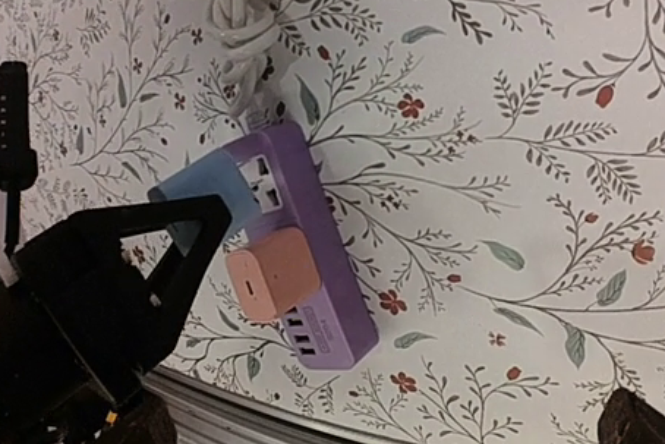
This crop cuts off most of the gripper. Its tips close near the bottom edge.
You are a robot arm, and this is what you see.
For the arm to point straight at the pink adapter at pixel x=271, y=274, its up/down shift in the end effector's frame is 0.07 m down.
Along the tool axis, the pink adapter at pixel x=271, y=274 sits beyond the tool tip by 0.15 m.
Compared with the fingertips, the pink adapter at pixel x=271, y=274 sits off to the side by 0.06 m left.
